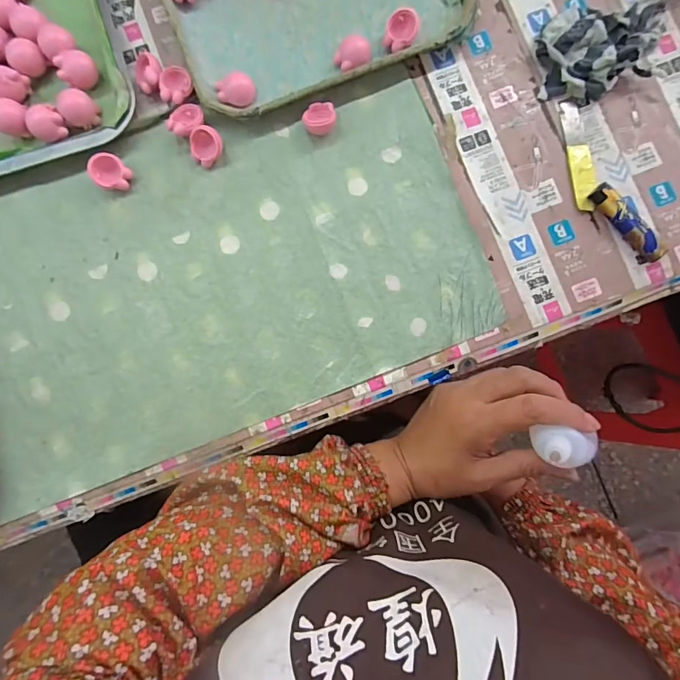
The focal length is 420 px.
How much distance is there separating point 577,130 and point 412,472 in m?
0.334

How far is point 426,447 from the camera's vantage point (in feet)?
1.105

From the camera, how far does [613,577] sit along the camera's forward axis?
35.9 cm

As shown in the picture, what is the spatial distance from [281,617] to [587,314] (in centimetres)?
33.9

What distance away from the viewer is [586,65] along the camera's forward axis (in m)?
0.360

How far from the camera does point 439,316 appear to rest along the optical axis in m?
0.367

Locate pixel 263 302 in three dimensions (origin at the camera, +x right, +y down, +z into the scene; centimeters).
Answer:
(-6.8, -3.4, 36.5)

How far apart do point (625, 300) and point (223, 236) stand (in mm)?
362

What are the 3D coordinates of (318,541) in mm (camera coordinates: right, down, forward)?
(-15, 140, 293)

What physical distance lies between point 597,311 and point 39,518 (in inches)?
20.42

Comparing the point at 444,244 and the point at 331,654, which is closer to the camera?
the point at 331,654

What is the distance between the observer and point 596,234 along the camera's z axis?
0.369 meters

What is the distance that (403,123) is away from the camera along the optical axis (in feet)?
1.218

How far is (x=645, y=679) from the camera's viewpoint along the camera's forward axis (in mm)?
201

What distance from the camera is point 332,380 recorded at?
363mm

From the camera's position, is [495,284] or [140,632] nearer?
[140,632]

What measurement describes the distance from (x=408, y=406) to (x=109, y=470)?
27.7cm

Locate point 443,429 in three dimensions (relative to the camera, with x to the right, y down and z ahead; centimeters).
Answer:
(8.0, 6.9, 32.7)

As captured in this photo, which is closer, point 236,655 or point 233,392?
point 236,655

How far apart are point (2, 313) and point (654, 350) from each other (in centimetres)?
85.3

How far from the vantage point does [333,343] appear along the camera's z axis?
0.364 meters
